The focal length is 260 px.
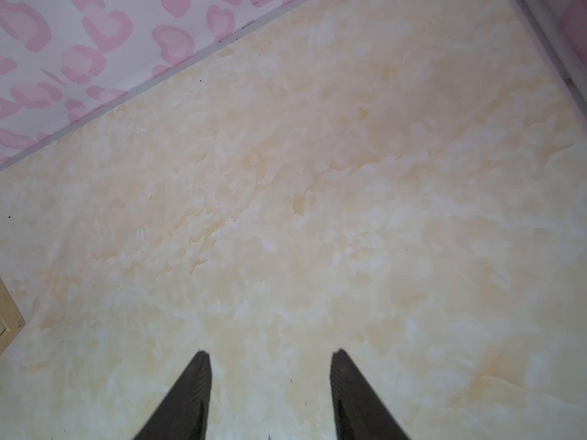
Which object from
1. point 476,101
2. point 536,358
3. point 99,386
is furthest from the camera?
point 99,386

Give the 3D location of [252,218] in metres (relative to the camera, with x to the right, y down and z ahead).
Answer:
(-0.049, -0.001, 0.292)

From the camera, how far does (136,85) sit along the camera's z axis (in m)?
0.396

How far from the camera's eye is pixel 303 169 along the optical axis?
0.288m

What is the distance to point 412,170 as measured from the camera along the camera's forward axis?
260 millimetres

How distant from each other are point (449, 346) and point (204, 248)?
256mm

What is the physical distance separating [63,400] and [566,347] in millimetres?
533

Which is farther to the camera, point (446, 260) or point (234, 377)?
point (234, 377)

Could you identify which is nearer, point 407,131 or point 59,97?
point 407,131

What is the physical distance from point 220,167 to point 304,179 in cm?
10.9

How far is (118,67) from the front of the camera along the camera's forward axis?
375mm

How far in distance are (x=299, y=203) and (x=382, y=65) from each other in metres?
0.167

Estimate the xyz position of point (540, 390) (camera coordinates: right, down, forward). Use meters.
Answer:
(0.180, 0.118, 0.208)

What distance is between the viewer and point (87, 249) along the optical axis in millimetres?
348

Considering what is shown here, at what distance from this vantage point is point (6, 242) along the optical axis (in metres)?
0.402

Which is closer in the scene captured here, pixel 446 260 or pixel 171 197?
pixel 446 260

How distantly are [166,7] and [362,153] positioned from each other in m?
0.315

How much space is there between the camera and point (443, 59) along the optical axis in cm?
27.4

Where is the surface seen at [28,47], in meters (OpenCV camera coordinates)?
(-0.364, -0.222, 0.315)

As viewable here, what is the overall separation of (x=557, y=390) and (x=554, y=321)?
0.046 meters

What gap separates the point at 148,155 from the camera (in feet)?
1.156

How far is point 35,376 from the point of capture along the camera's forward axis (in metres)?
0.329

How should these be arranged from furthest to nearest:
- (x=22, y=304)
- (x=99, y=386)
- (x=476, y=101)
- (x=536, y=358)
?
1. (x=22, y=304)
2. (x=99, y=386)
3. (x=476, y=101)
4. (x=536, y=358)
